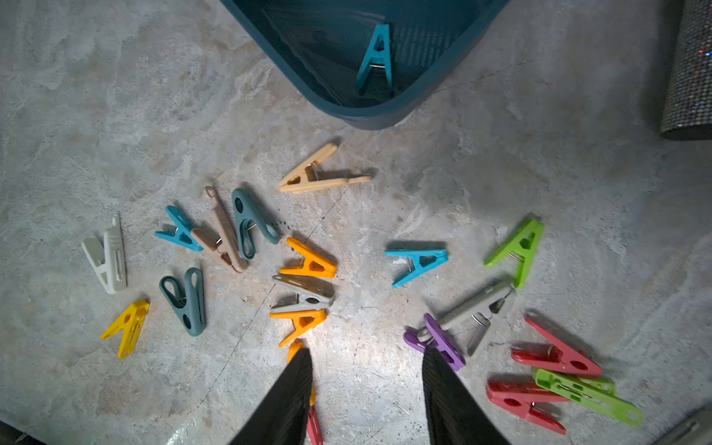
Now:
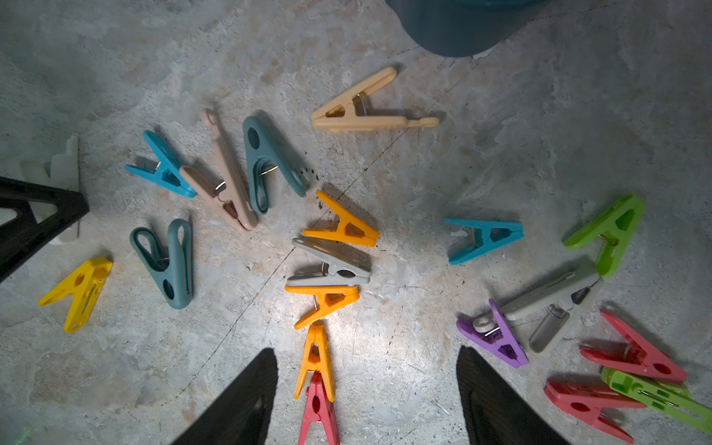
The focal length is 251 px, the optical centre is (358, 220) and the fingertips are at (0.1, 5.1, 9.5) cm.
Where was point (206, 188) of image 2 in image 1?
[209, 244]
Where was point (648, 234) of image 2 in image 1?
[556, 250]
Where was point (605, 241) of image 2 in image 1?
[517, 258]
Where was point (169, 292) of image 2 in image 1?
[187, 323]
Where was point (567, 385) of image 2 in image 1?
[502, 384]
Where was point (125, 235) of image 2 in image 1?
[157, 282]
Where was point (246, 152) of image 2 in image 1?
[235, 214]
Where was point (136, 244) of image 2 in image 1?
[163, 289]
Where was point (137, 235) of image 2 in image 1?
[164, 282]
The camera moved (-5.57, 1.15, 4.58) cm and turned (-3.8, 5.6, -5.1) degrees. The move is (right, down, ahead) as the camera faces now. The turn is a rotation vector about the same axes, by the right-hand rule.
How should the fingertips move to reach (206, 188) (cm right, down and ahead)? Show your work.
Match in image 1: (209, 244)
Lens distortion: small
Without the rotation = (209, 244) rotated by (3.8, -5.6, 5.1) degrees = (173, 213)
Shift in x = 173 - 206 = -33 px
Pixels from centre = 173 - 358 = -185 px
Depth = (focal length * move right - pixels from centre * move ahead) / shift = (251 * (-5.57) - (-185) * 4.58) / (-33) = (-1398.07 - (-847.3)) / (-33) = -550.77 / (-33) = 16.7 cm
Right of the camera ~ -10.2 cm
Down from the camera ~ -2.0 cm
From the fingertips = (right, down, depth) - fingertips = (-10.2, -2.0, 16.7) - (0.1, 5.1, 9.5) = (-10.3, -7.1, 7.2) cm
Between the fingers? no
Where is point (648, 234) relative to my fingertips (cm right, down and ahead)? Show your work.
Match in image 1: (556, 250)
Lens distortion: small
Without the rotation = (556, 250) rotated by (3.8, -5.6, 5.1) degrees = (515, 247)
Shift in x = 515 - 648 = -133 px
Pixels from centre = 515 - 358 = 157 px
Depth = (focal length * move right - pixels from centre * move ahead) / shift = (251 * (-5.57) - 157 * 4.58) / (-133) = (-1398.07 - 719.06) / (-133) = -2117.13 / (-133) = 15.9 cm
Right of the camera = (x - centre x) * depth / focal length = (648 - 358) * 15.9 / 251 = 18.4 cm
Down from the camera = (y - centre y) * depth / focal length = (234 - 220) * 15.9 / 251 = 0.9 cm
From the fingertips = (right, down, depth) - fingertips = (18.4, 0.9, 15.9) - (0.1, 5.1, 9.5) = (18.3, -4.2, 6.4) cm
Between the fingers? no
